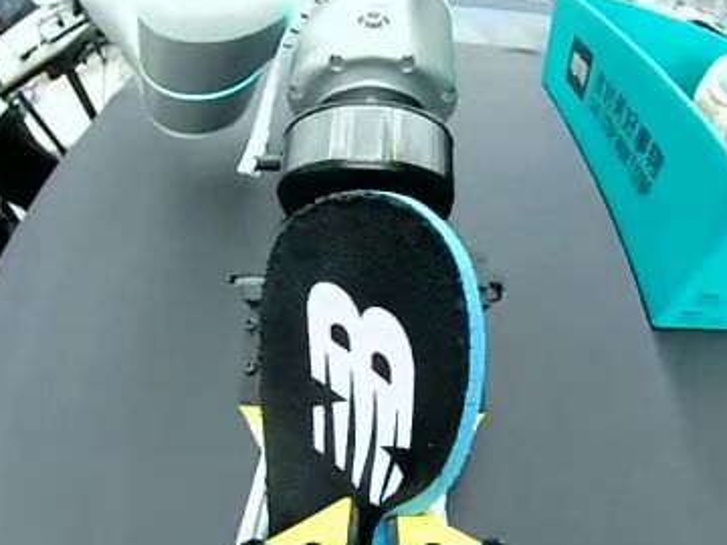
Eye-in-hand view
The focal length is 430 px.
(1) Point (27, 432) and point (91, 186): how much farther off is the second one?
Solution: 18.5 cm.
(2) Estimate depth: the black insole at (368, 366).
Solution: 10.7 cm.
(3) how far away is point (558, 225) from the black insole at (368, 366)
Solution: 26.9 cm.
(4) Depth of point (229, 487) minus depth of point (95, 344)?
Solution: -7.2 cm.
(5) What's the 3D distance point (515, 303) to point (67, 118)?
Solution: 338.6 cm.
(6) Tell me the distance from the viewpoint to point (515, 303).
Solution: 27.5 cm.
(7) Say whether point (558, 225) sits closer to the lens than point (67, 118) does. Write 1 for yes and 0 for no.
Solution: 1
